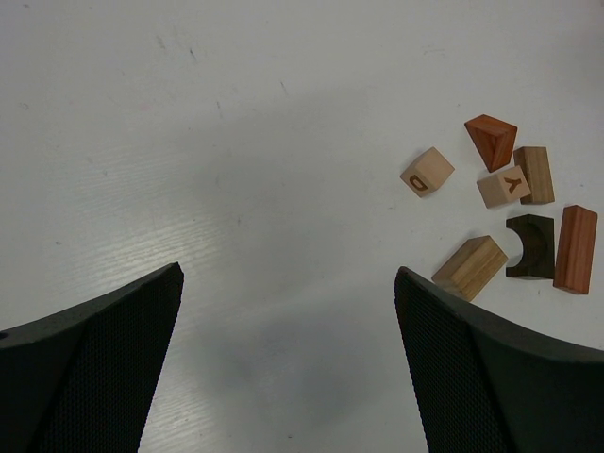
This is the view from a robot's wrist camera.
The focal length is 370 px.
Input: In the direction the gripper is pointing, would moving 40 cm take the fingertips beyond the tan cube located at (x=428, y=172)?
Output: Yep.
Input: Left or right: which way does the reddish-brown bar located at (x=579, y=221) travel to reach the tan cube located at (x=428, y=172) in this shot?
Output: left
Input: Assess: does a 25 cm forward motion of the gripper take the fingertips past the reddish-brown bar?
Output: Yep.
